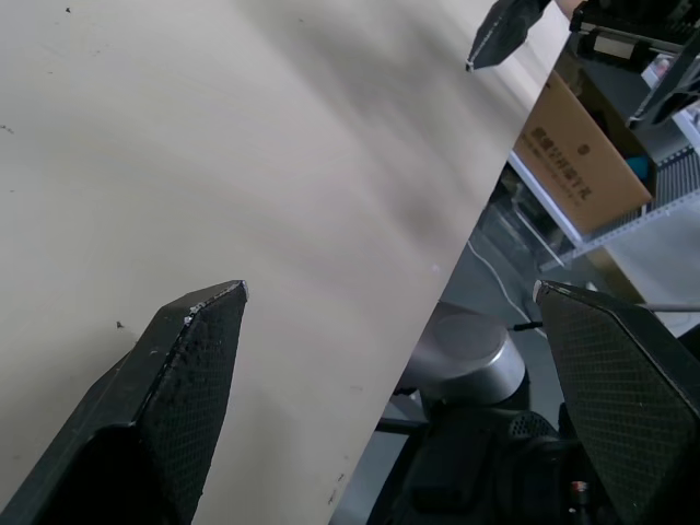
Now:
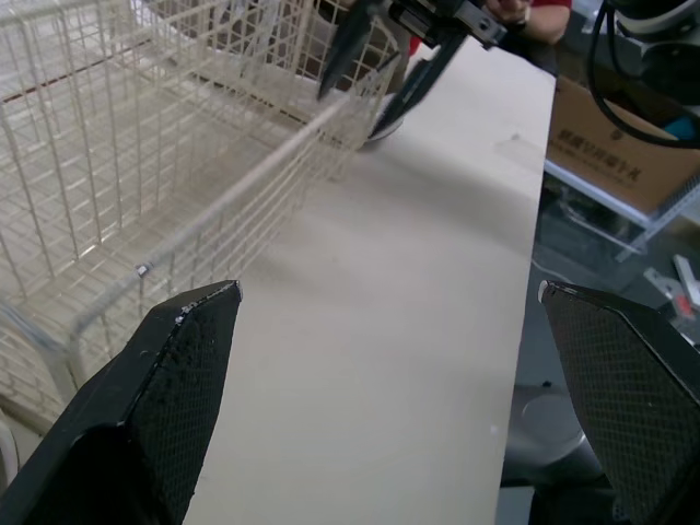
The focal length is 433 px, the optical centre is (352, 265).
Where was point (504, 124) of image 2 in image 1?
hidden
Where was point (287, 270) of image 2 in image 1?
out of view
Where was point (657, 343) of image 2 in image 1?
on the gripper
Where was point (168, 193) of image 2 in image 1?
out of view
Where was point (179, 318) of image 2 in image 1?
on the gripper
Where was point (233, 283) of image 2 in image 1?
on the gripper
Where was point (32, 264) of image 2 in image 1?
out of view
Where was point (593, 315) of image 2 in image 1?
on the gripper
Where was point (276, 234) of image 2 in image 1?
out of view
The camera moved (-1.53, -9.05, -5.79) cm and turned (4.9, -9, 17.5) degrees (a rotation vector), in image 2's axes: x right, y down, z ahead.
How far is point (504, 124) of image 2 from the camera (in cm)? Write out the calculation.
Same point in image 1: hidden, so can't triangulate
Depth by eye ≈ 49.1 cm
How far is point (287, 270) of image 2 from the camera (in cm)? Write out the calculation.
Same point in image 1: out of view, so can't triangulate
Depth by eye ≈ 26.1 cm
